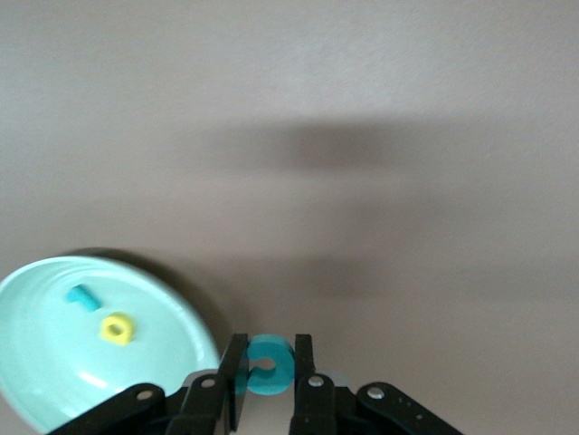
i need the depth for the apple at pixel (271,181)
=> not in this picture
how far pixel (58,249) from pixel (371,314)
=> 0.251 meters
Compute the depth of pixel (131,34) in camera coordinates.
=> 0.220 meters
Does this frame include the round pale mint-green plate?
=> yep
